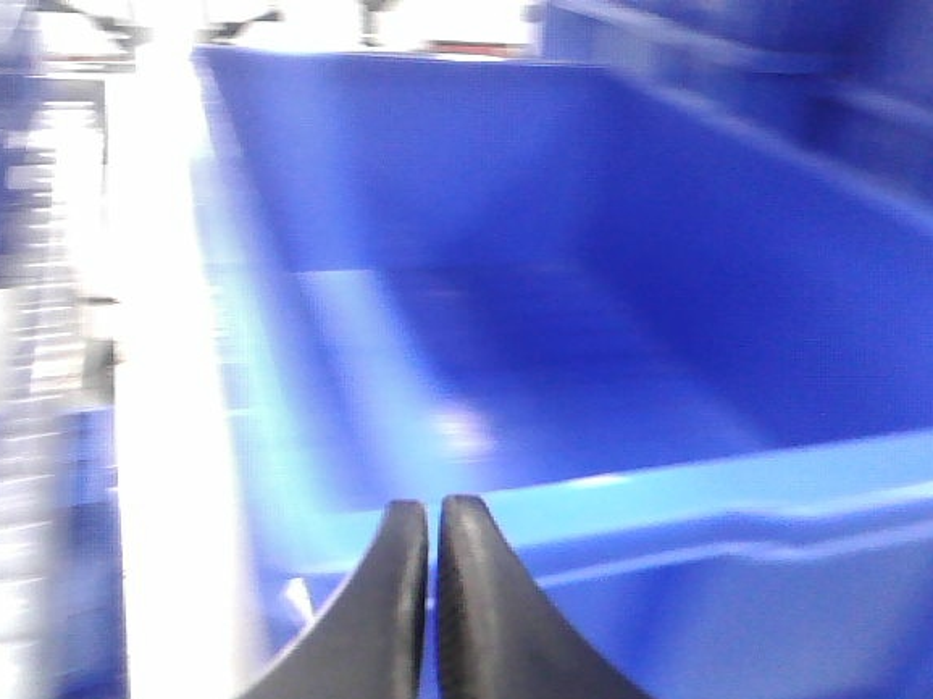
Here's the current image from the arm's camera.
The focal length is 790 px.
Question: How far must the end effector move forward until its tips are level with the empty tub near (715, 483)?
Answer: 63 millimeters.

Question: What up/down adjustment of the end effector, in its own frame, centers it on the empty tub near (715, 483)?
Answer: Move 27 millimeters down.

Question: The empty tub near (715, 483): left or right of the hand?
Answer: Right, that's it.

